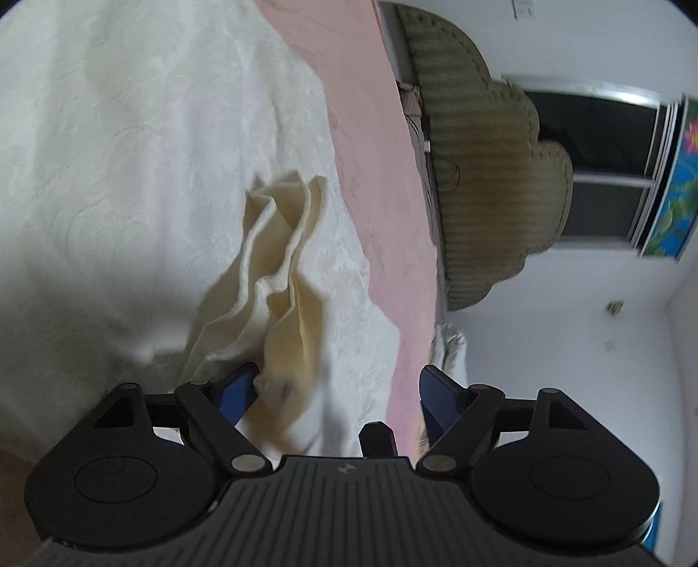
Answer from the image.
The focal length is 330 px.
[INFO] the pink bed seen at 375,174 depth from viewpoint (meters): 0.43
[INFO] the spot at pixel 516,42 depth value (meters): 0.91
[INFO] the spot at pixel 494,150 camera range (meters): 1.34
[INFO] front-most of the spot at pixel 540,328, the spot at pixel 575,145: spot at pixel 575,145
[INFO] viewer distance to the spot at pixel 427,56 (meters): 1.05
